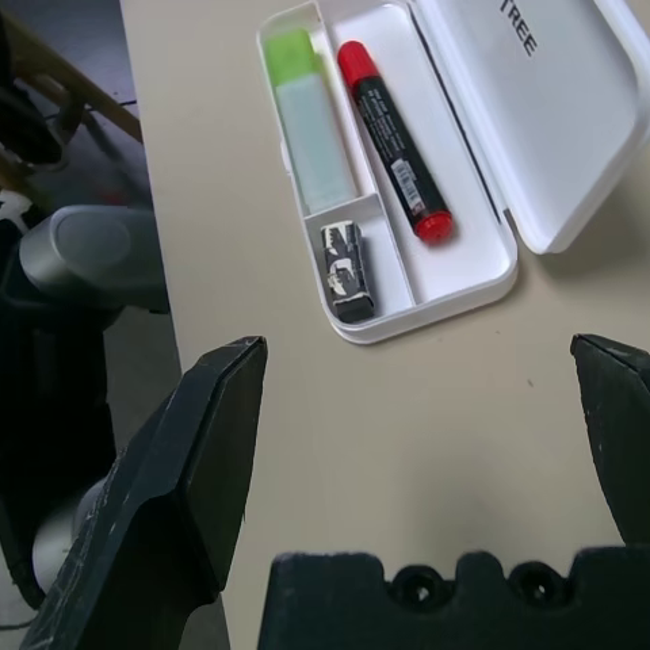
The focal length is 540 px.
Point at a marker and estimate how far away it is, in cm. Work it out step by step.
Position in the image: (392, 136)
Endpoints: (378, 151), (409, 135)
Apparent size = √((409 − 378)² + (151 − 135)²) = 35 px
True size ≈ 1.6 cm
Distance from the camera = focal length × true size / apparent size = 540 × 1.6 / 35 = 24.7 cm
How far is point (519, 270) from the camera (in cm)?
23.2
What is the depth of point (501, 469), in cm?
20.5
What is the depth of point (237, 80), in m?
0.31
